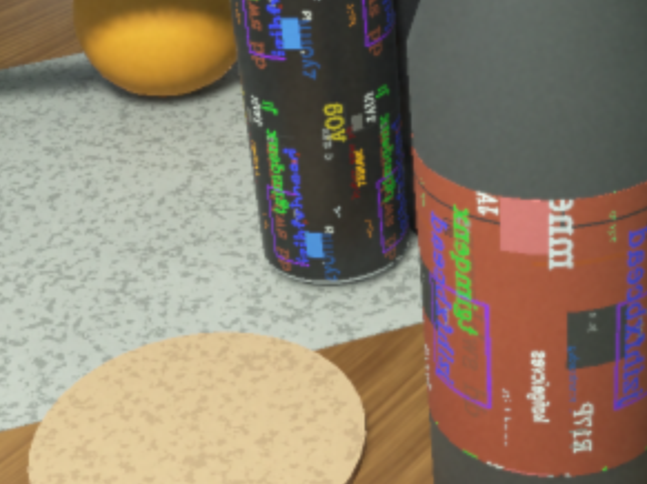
the can at <319, 72> depth from viewpoint (millimeters): 391
the spot at pixel <343, 251> depth from viewpoint (millimeters): 428
the coaster at <196, 451> depth from viewpoint (millimeters): 367
the spot at pixel <285, 209> depth from viewpoint (millimeters): 424
the spot at pixel <312, 41> depth from viewpoint (millimeters): 385
